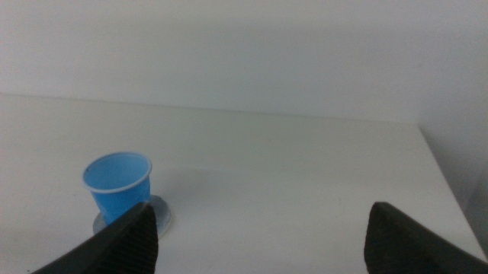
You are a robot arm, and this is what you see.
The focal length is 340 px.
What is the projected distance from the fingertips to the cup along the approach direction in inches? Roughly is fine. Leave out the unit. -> 10
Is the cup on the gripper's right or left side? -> left
